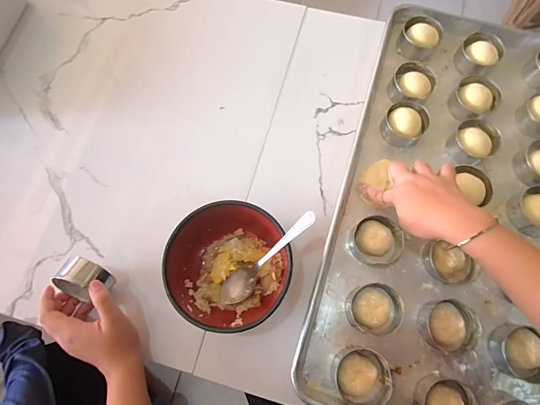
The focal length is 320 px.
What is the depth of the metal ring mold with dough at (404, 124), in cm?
47.6
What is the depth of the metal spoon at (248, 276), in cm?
37.8
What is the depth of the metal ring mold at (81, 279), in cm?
39.0
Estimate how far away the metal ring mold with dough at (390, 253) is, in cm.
42.3
